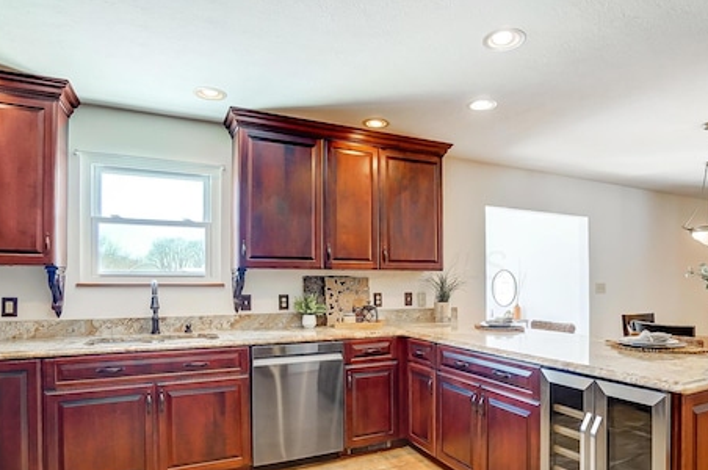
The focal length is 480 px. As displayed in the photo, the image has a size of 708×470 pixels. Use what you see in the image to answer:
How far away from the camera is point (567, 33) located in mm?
2213

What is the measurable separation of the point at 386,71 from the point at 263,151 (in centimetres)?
117

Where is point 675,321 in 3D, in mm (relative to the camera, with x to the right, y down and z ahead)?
(4342, 1168, 5903)

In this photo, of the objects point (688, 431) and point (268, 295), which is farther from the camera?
point (268, 295)

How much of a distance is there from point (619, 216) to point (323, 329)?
4027 mm

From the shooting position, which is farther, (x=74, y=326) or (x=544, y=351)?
(x=74, y=326)

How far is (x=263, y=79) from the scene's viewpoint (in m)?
2.94

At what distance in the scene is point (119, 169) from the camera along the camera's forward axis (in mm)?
3548

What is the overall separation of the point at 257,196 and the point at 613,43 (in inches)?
93.6

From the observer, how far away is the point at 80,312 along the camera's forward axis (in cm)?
336

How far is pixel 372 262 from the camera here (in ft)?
12.3

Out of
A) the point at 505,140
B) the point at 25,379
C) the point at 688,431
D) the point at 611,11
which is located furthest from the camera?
the point at 505,140

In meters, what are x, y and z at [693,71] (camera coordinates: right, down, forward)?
(1.88, -0.91, 2.50)

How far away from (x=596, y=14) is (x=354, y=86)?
4.66ft

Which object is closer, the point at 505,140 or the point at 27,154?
the point at 27,154

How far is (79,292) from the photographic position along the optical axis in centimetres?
337

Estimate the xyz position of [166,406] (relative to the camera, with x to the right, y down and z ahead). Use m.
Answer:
(-1.10, 1.03, 2.90)

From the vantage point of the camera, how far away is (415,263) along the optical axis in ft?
12.8

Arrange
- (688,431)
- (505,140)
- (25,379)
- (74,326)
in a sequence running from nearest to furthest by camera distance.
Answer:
1. (688,431)
2. (25,379)
3. (74,326)
4. (505,140)

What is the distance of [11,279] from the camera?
3.25 m

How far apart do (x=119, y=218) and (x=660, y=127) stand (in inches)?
157

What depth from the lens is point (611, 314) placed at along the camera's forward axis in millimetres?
5293

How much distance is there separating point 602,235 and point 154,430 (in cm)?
490
